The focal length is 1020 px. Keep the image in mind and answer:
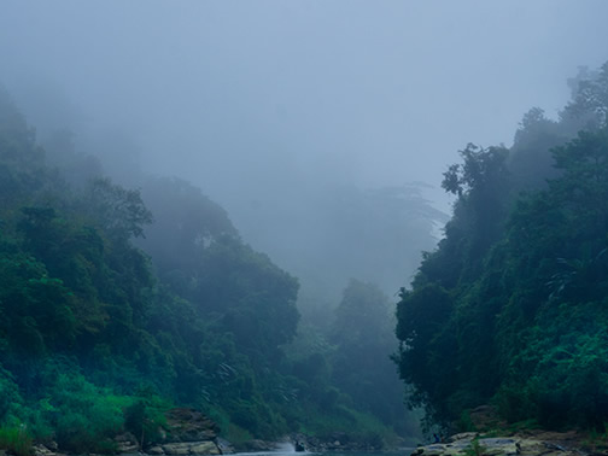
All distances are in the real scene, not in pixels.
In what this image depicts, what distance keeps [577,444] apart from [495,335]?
66.0 feet

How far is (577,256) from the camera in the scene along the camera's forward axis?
2887 inches

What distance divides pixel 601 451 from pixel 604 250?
18.5m

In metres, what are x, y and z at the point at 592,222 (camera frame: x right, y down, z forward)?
(20.46, -0.41, 71.09)

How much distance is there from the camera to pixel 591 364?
59776 millimetres

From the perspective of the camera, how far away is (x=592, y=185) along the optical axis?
2763 inches

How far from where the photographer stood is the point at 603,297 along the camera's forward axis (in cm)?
6826

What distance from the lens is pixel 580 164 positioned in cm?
7143

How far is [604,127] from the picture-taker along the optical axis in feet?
254

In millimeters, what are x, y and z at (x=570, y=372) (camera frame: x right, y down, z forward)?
(16165, 8757, 60758)

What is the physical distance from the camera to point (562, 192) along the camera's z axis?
235 feet

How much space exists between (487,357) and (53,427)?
34.1 metres

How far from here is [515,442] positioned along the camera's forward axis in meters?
58.8

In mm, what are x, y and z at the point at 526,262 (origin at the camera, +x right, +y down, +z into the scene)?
(16768, 2574, 75931)

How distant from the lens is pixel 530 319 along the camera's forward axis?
7374 cm
